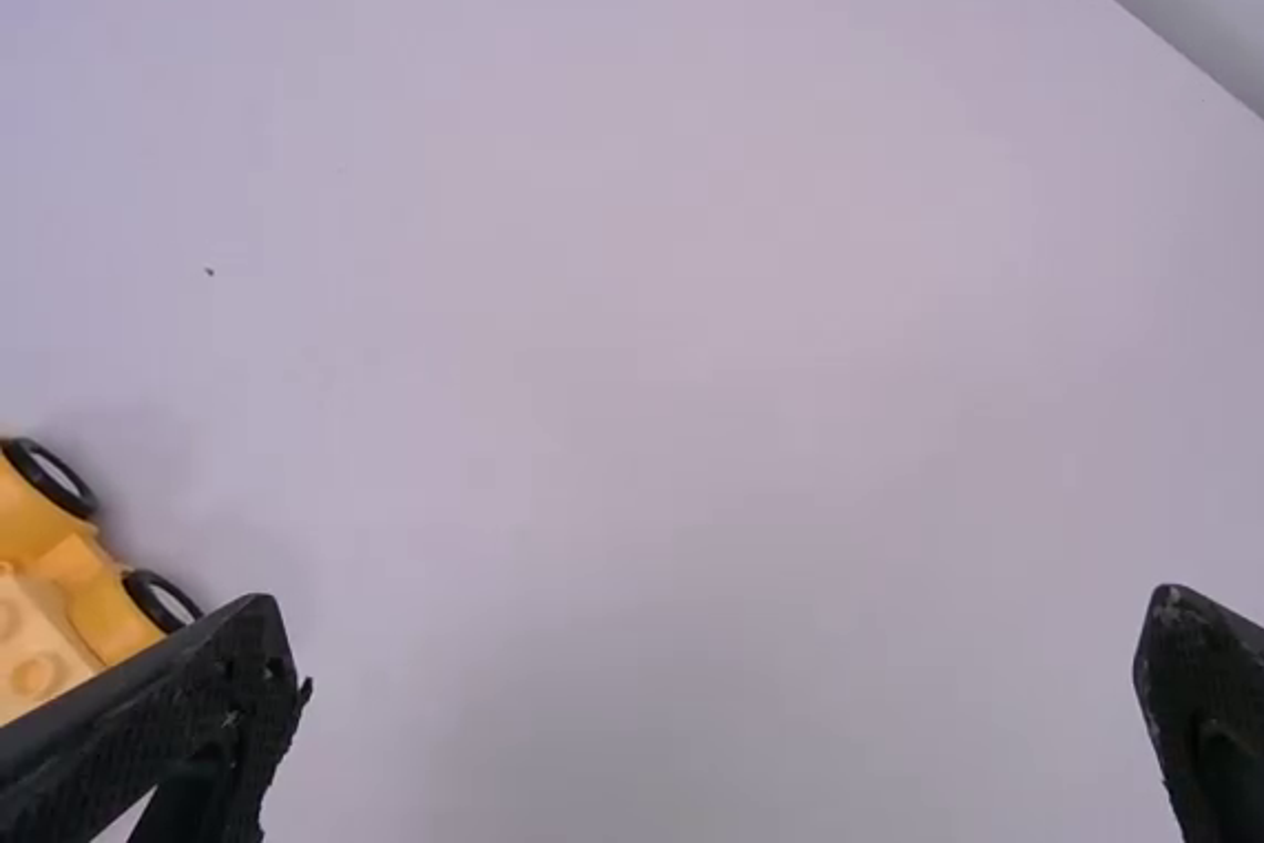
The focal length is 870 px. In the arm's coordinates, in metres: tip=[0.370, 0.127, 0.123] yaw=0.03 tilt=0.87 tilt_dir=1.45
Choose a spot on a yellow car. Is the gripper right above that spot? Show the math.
Yellow car: at (80, 611)
Where the gripper would land: (619, 671)
Gap right in the picture ≈ -0.129 m
Gap up in the picture ≈ 0.012 m
Picture right, in the arm's axes = (cos(yaw), sin(yaw)) = (cos(0.03), sin(0.03)) = (1.000, 0.030)
Picture up, in the arm's axes = (-sin(yaw), cos(yaw)) = (-0.030, 1.000)
Move = gap right × picture right + gap up × picture up = -0.129 × (1.000, 0.030) + 0.012 × (-0.030, 1.000) = (-0.129, 0.008) m
Goal = tip + move = (0.370, 0.127) + (-0.129, 0.008) = (0.241, 0.135) m
Length of the move = √((-0.129)² + 0.008²) = 0.129 m
Lined up (within 0.02 m)? 0.129 ≥ 0.02, so no
